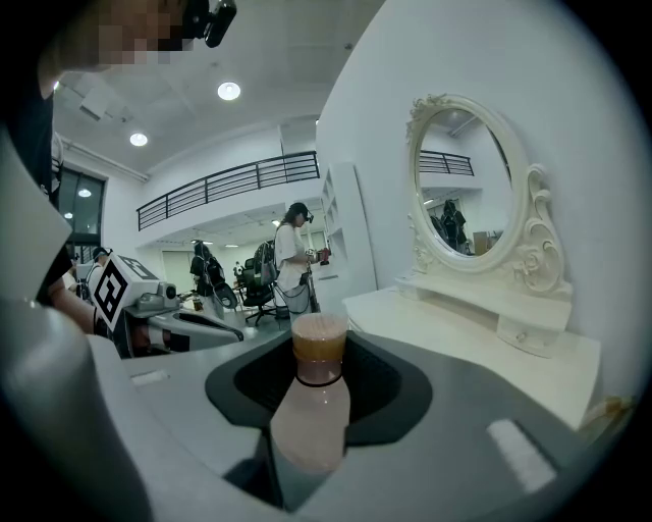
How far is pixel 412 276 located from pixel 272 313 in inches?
106.56

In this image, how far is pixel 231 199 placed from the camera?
3458 mm

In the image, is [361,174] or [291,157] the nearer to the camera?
[361,174]

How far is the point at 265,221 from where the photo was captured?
434.5 cm

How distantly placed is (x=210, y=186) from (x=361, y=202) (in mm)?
4239

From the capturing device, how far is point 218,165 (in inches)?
136.88

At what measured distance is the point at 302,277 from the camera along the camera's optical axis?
4.643 ft

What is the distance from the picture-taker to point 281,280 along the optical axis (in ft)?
4.615

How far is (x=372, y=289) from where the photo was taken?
57.56 inches

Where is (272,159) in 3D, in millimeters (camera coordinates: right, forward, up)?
(-1389, 3581, 2592)

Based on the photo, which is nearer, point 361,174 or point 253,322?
point 361,174

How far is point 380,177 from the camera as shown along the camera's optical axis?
3.293ft

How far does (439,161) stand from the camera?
0.494 metres

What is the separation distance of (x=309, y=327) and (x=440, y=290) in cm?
60.0

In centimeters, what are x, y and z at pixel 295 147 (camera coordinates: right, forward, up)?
(-81.1, 375.5, 308.2)

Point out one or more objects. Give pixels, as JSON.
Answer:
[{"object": "small bottle", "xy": [310, 409]}]

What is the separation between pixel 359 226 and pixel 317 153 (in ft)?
10.209
